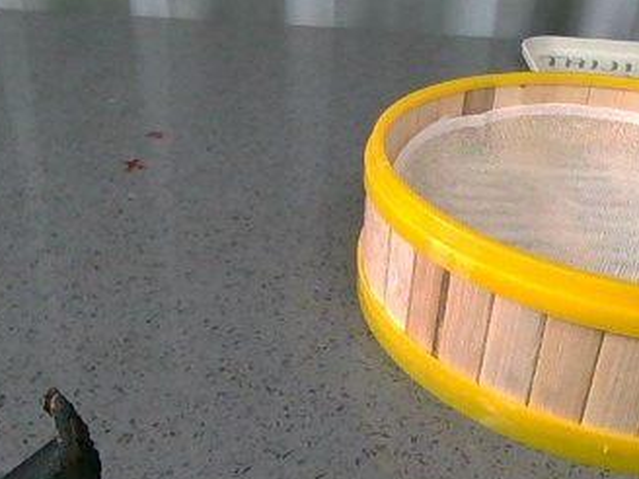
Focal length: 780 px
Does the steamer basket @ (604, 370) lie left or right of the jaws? Right.
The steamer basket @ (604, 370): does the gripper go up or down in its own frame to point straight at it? You'd move down.
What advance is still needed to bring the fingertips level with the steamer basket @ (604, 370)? 0.117 m more.
